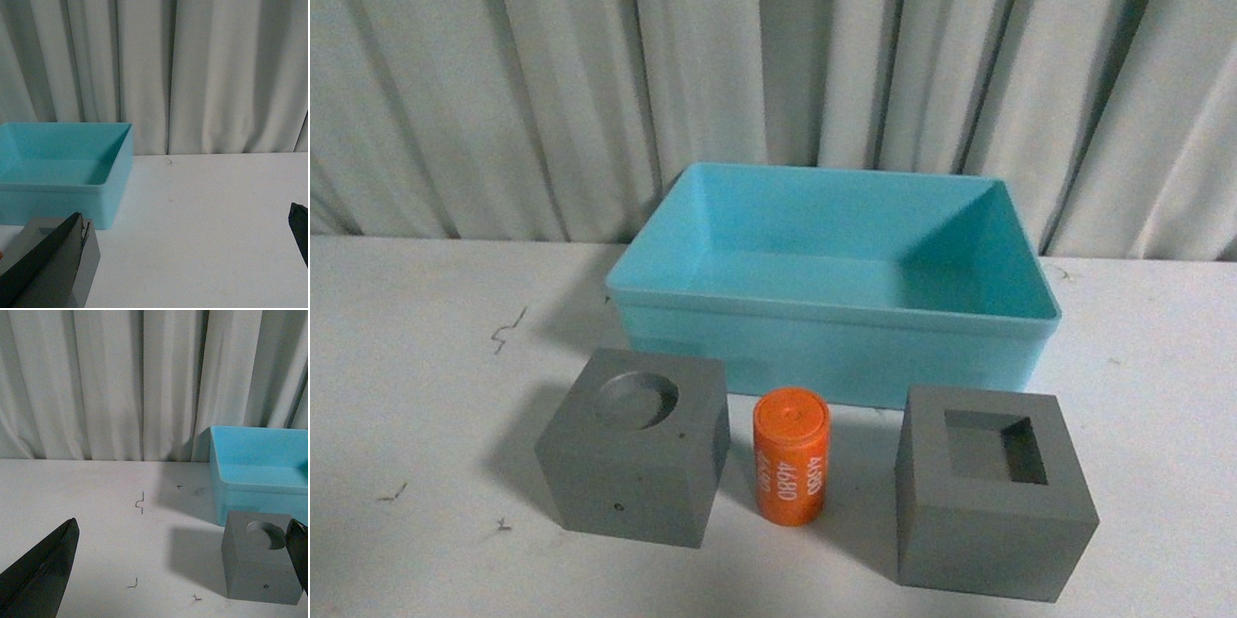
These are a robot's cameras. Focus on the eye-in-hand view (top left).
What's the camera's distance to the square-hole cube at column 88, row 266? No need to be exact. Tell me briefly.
Looks like 35 cm.
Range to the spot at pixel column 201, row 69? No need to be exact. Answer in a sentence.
That's 53 cm.
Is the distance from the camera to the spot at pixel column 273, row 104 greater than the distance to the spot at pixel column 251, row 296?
yep
